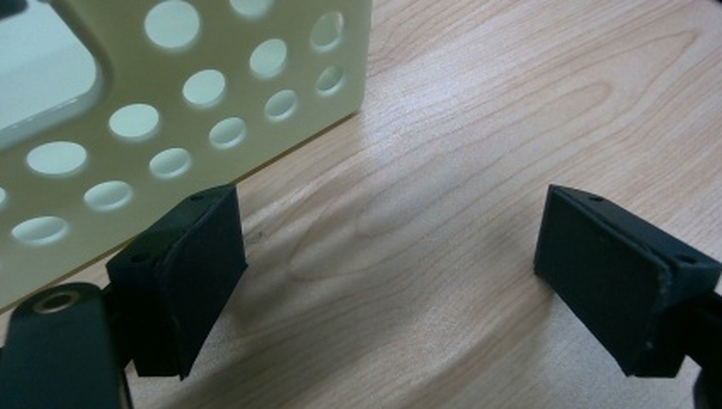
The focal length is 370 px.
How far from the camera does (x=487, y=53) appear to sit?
0.161 meters

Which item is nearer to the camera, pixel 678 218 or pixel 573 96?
pixel 678 218

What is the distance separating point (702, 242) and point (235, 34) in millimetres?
160

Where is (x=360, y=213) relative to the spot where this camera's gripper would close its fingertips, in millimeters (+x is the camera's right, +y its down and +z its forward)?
(-10, 1, 20)

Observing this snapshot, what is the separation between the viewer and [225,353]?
113 mm

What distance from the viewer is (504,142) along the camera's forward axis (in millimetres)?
143

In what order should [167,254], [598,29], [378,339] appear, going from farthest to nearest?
[598,29] > [378,339] > [167,254]

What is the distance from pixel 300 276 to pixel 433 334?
4.7 cm

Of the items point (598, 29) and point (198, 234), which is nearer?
point (198, 234)

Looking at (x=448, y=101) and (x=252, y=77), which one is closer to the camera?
(x=252, y=77)

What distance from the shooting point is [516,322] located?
11.7 cm

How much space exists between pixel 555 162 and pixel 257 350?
0.407 feet

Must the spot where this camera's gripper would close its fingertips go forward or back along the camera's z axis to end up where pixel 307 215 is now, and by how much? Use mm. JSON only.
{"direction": "forward", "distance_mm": 20}

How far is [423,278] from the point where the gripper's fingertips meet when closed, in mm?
27

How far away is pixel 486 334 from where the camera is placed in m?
0.116

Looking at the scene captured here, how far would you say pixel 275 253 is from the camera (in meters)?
0.126

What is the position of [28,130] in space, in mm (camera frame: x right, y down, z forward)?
(-73, -16, 81)

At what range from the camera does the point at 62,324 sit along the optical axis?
56 mm

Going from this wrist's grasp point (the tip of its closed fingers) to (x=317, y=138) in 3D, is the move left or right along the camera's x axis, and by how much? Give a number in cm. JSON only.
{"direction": "left", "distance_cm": 2.7}

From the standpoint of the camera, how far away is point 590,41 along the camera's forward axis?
0.538 feet

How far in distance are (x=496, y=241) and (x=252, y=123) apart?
9.1 cm

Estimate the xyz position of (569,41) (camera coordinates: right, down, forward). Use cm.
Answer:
(9.3, -7.3, 16.4)

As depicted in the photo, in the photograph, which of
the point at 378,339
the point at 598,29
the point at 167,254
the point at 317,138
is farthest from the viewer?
the point at 598,29

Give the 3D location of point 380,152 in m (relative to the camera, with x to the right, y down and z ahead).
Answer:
(0.007, -0.020, 0.141)

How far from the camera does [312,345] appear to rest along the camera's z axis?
4.51 inches

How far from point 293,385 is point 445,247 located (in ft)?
0.213

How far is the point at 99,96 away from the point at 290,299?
0.248ft
